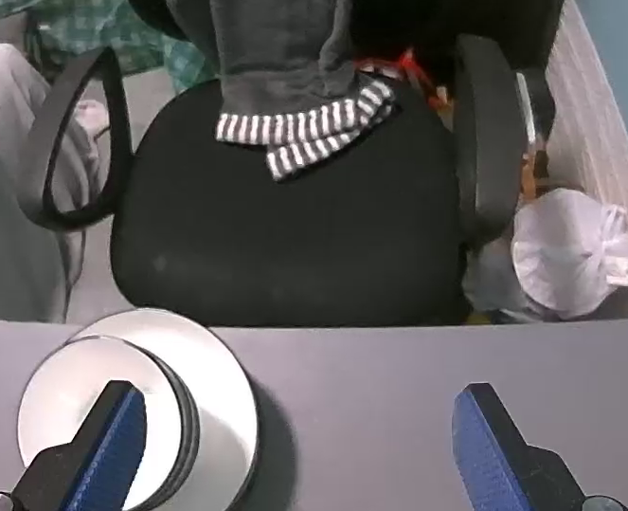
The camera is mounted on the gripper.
depth to pixel [189, 362] (mm) = 395
range pixel [4, 147] to pixel [484, 92] (mm) = 900
less depth (pixel [484, 92] vs pixel [543, 61]) = pixel [484, 92]
